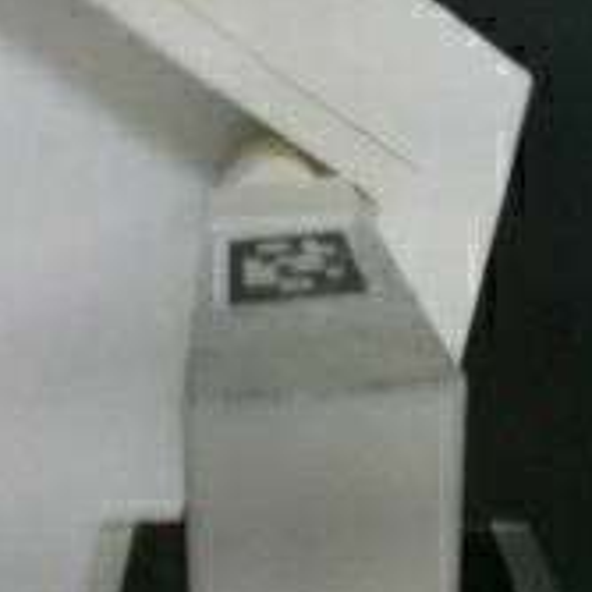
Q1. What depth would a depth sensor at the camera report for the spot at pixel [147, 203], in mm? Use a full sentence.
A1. The camera sees the spot at pixel [147, 203] at a depth of 147 millimetres.

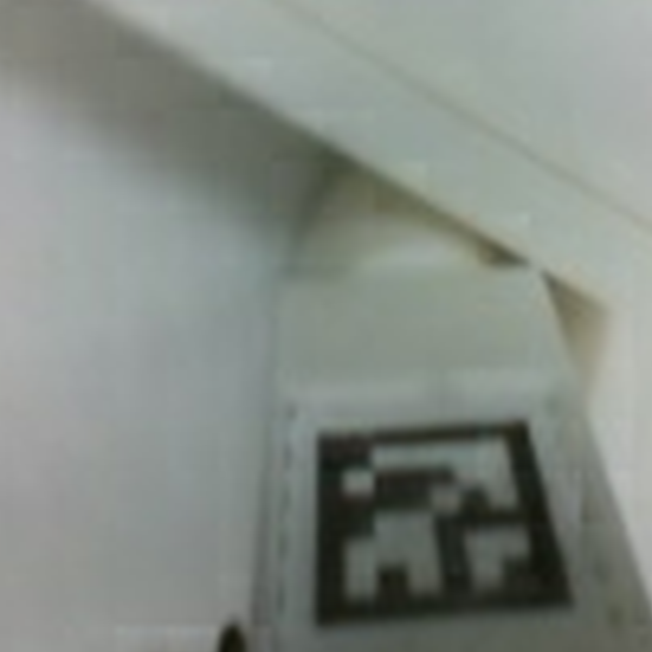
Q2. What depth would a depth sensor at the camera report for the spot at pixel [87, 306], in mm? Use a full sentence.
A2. The camera sees the spot at pixel [87, 306] at a depth of 146 millimetres.

